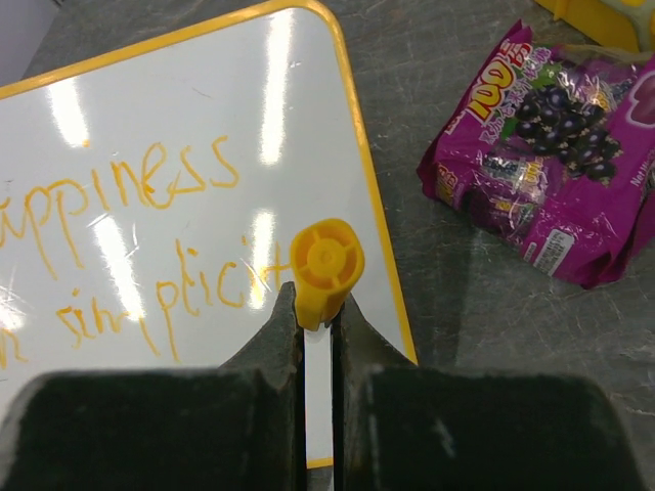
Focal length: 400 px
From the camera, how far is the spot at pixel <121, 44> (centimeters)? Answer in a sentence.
The estimated depth of the spot at pixel <121, 44> from the camera is 58.3 cm.
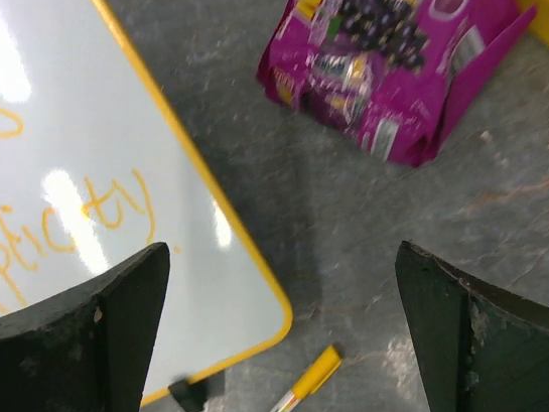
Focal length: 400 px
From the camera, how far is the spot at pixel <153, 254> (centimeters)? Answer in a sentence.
The estimated depth of the spot at pixel <153, 254> from the camera is 13.4 cm.
